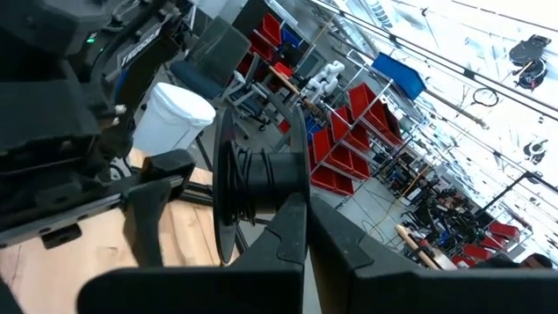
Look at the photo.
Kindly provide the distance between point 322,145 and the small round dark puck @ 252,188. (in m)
3.300
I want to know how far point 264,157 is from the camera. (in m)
0.124
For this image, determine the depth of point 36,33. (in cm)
16.3
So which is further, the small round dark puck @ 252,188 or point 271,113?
point 271,113
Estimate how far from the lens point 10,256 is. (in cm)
42.1
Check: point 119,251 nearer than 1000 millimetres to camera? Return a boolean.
True
